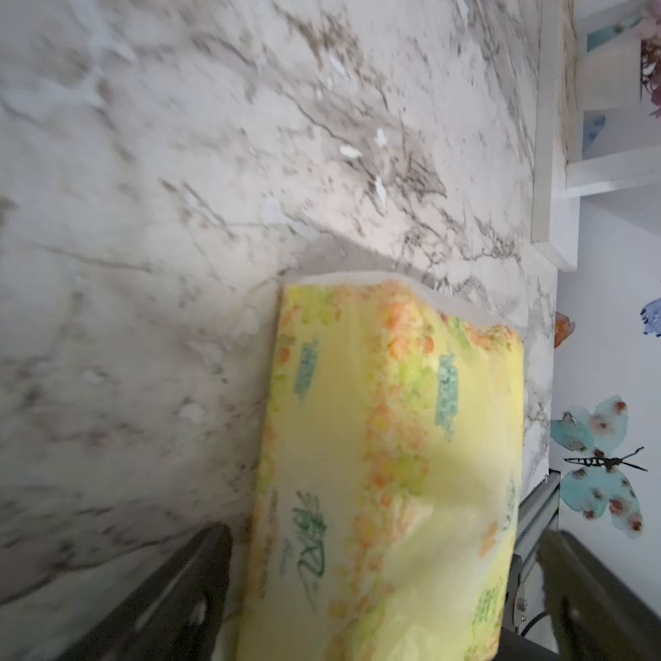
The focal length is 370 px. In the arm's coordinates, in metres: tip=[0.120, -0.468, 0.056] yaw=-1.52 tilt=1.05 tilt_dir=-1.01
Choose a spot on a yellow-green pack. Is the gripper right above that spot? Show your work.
Yellow-green pack: pixel (389, 428)
Where the gripper would land: (384, 547)
Offset right in the image ≈ -0.009 m
Offset up in the image ≈ 0.032 m
Image right, in the arm's axes = (cos(yaw), sin(yaw)) = (cos(-1.52), sin(-1.52)) = (0.051, -0.999)
Image up, in the arm's axes = (-sin(yaw), cos(yaw)) = (0.999, 0.051)
Move = offset right × image right + offset up × image up = -0.009 × (0.051, -0.999) + 0.032 × (0.999, 0.051) = (0.032, 0.011) m
Goal = tip + move = (0.120, -0.468) + (0.032, 0.011) = (0.152, -0.457) m
Length of the move = √(0.032² + 0.011²) = 0.034 m
Lined up (within 0.02 m)? 0.034 ≥ 0.02, so no
